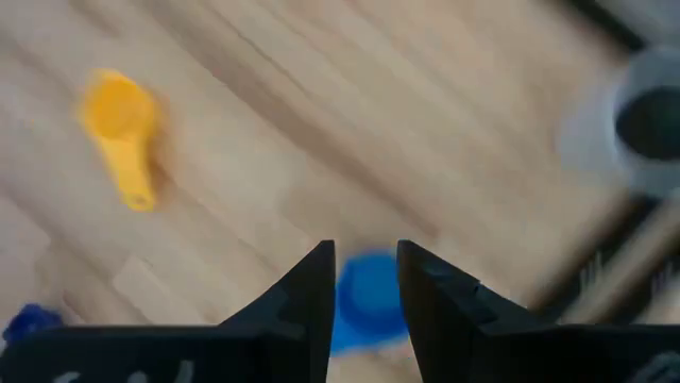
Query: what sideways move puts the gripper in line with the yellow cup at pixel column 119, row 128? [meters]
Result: left by 0.235
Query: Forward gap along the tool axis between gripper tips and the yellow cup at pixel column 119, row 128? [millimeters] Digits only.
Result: 256
